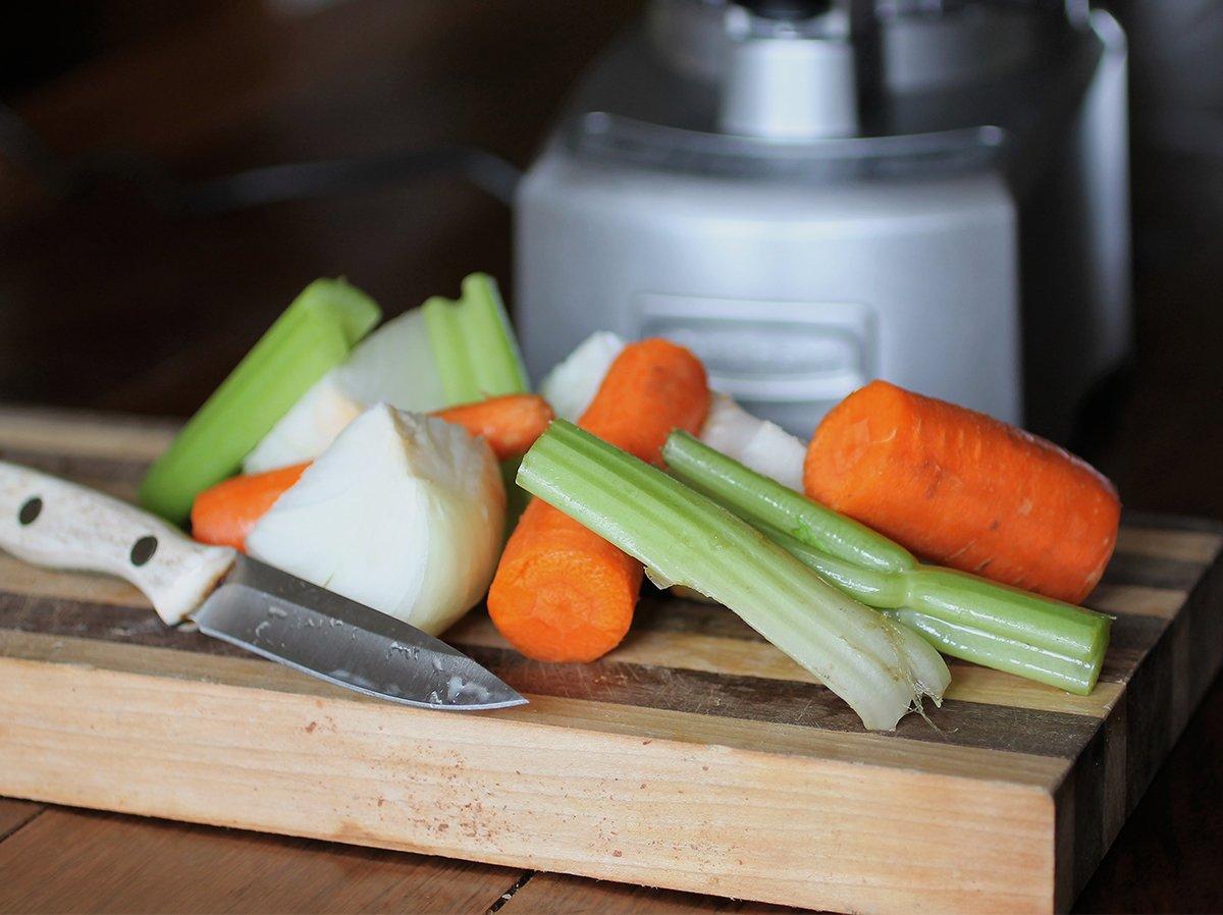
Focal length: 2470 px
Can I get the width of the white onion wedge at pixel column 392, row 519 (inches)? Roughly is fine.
3 inches
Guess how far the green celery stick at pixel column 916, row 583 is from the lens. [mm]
659 millimetres
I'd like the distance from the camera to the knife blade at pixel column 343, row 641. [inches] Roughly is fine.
26 inches
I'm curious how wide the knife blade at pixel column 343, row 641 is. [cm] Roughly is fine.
2 centimetres
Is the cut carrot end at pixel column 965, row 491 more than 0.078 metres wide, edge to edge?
no
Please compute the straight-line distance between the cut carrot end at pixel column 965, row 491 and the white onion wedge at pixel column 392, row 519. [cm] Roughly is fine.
16 centimetres
